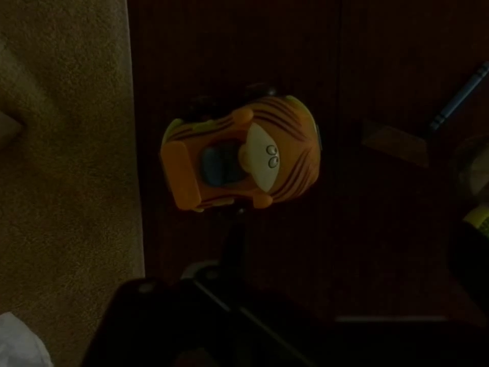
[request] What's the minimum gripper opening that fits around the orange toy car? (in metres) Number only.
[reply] 0.069
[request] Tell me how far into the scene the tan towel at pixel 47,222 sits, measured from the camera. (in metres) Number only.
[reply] 0.303
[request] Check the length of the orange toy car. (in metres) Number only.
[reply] 0.114
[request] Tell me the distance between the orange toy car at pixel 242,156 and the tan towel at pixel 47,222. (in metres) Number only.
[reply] 0.175
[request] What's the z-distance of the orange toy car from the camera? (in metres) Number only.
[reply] 0.261
